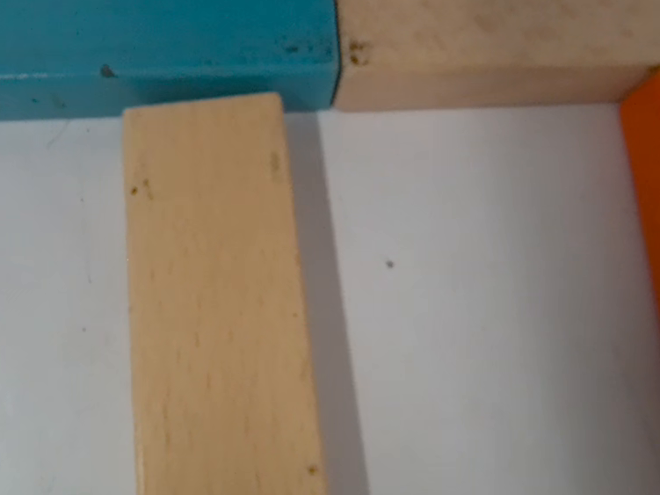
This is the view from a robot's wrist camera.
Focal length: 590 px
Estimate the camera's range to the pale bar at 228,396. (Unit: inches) approximately 3.6 inches
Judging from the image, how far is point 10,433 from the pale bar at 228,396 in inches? approximately 1.6 inches
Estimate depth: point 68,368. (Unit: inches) approximately 4.0 inches
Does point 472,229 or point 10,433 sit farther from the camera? point 472,229
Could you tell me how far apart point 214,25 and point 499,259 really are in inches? approximately 2.7 inches
